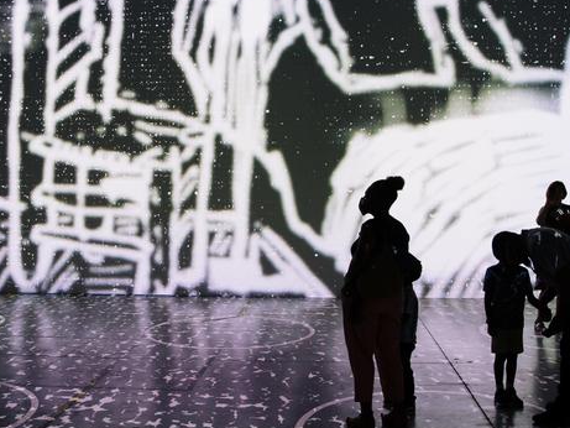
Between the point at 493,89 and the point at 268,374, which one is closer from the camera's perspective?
the point at 268,374

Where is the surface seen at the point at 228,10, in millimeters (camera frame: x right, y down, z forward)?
(-577, -2055, 6539)

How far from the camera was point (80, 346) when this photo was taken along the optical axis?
428 cm

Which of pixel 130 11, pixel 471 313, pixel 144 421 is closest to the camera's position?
pixel 144 421

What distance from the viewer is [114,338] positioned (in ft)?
14.9

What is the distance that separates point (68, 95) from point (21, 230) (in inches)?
58.2

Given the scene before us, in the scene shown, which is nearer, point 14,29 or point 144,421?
point 144,421

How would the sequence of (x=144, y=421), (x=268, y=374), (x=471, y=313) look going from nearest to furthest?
(x=144, y=421) < (x=268, y=374) < (x=471, y=313)

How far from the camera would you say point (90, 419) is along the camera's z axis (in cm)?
284

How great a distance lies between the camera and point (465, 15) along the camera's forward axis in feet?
21.2

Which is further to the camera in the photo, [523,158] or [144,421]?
[523,158]

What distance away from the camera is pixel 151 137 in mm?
6560

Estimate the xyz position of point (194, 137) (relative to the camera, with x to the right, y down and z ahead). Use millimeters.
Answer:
(-915, -769, 6545)

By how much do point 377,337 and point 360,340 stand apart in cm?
8

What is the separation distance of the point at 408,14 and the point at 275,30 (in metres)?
1.33

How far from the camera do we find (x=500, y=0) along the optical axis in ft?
21.1

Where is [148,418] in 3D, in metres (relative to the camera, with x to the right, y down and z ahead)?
(-0.60, 0.90, 2.87)

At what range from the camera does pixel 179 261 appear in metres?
6.58

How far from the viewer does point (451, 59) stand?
645 cm

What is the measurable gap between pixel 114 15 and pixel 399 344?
5102mm

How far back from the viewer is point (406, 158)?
21.2 feet

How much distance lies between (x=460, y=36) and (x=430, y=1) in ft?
1.49

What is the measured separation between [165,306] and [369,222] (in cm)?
376
